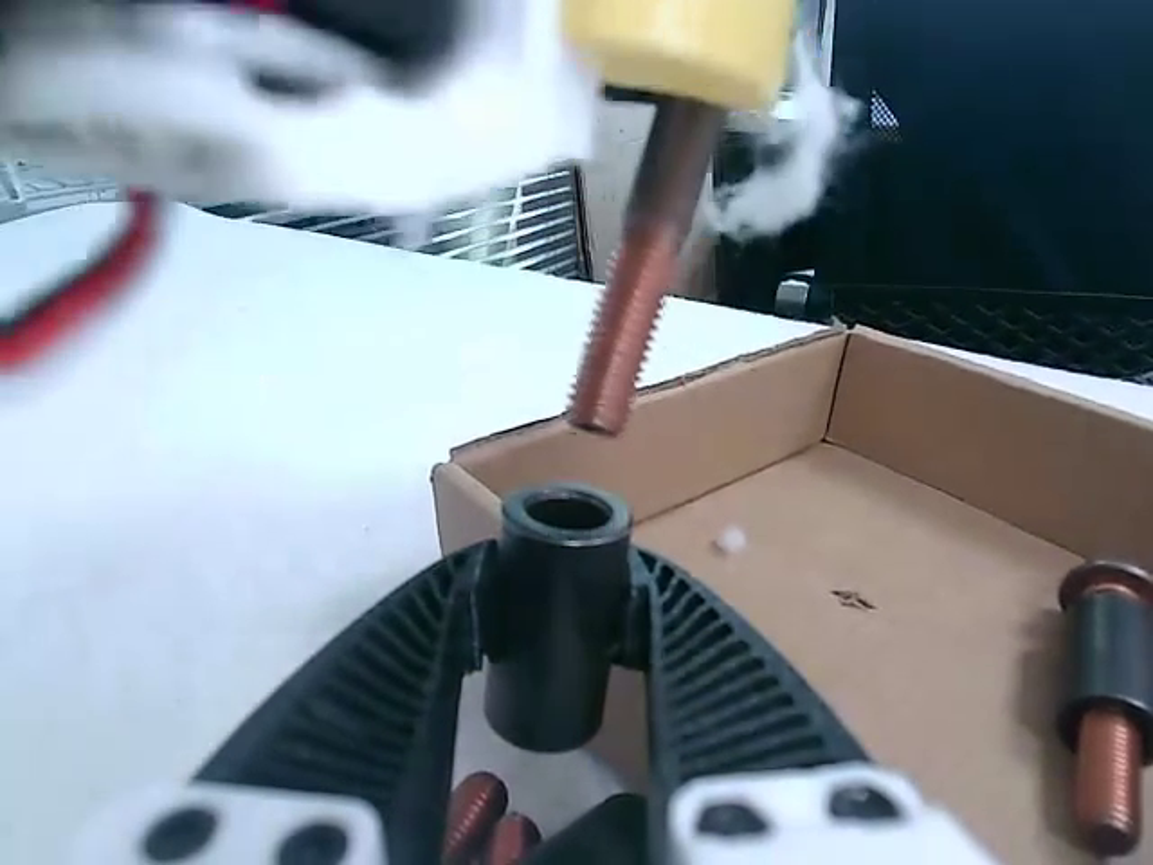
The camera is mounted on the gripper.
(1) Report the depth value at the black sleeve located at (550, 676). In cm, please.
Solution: 11.6 centimeters.
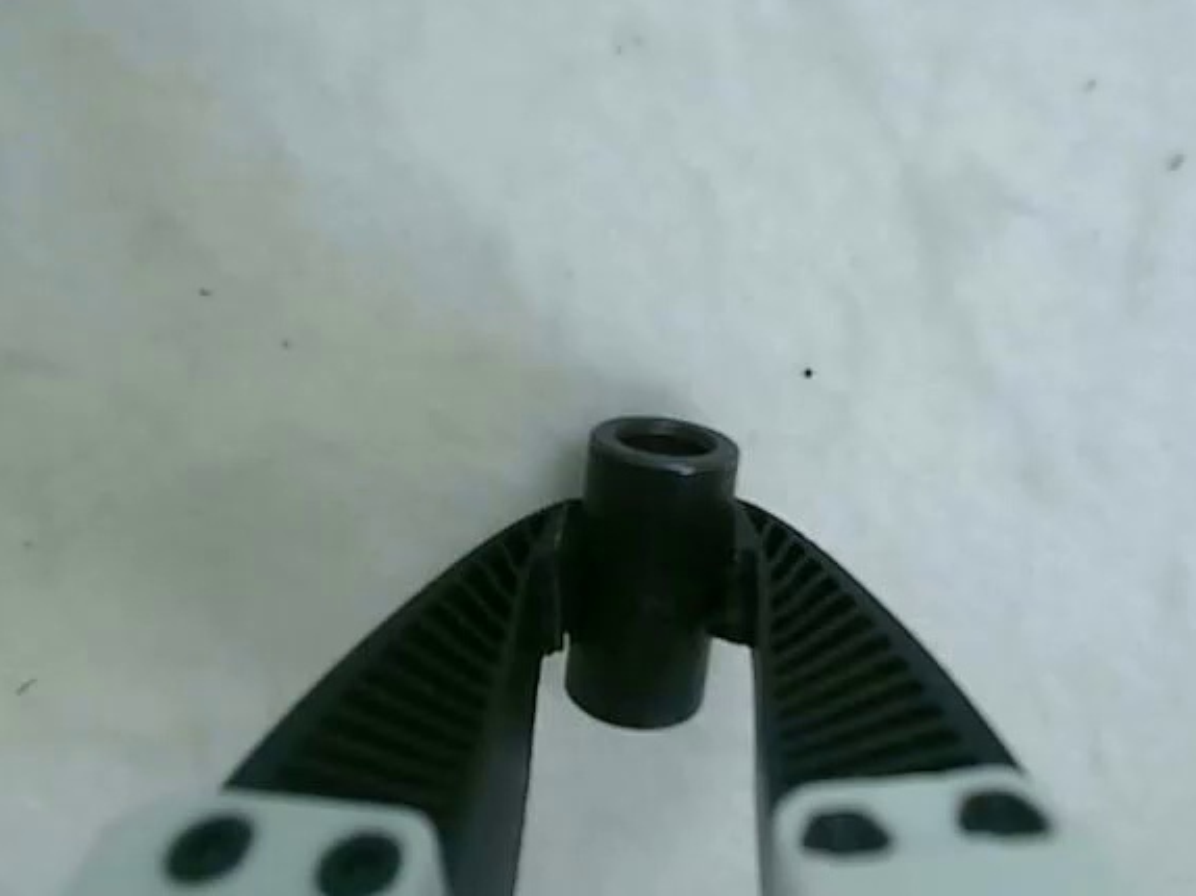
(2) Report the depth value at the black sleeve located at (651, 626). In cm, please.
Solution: 11.2 centimeters.
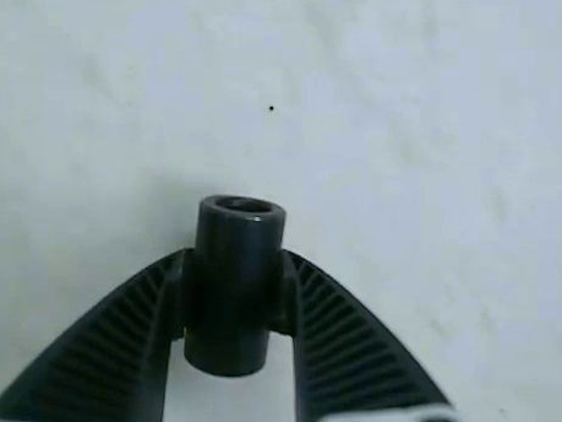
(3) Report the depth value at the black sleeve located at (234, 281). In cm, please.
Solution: 11.4 centimeters.
